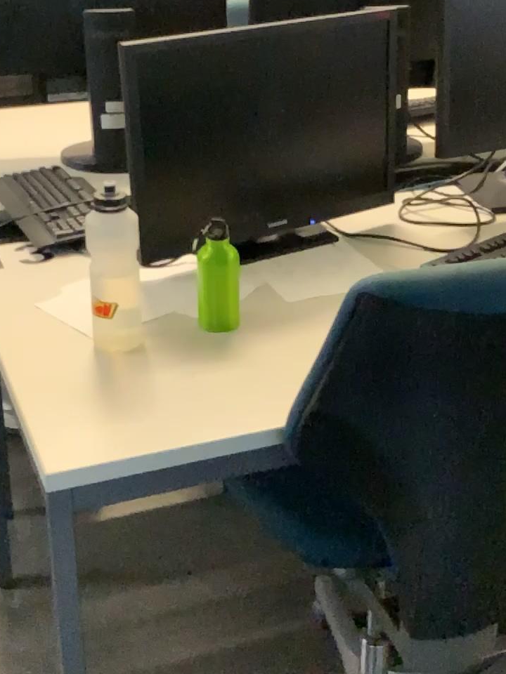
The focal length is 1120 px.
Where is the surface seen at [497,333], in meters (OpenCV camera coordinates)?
(0.28, 0.00, 1.30)

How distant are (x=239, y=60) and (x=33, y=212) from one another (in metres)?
0.54

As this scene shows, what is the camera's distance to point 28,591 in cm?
232

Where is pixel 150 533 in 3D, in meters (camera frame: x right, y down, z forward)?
(-0.22, 0.43, 2.46)

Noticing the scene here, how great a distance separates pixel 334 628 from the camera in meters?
1.98

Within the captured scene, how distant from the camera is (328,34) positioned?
6.49ft

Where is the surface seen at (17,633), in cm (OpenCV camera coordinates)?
(-45, 57, 220)

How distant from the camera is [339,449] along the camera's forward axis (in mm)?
1435

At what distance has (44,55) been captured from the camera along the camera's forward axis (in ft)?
8.02

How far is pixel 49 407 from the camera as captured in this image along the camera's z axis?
59.7 inches

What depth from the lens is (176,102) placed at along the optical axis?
185 centimetres

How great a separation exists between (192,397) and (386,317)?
37 cm

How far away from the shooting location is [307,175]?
80.6 inches

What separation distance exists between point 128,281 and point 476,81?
2.77 feet

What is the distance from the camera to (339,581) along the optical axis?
81.9 inches
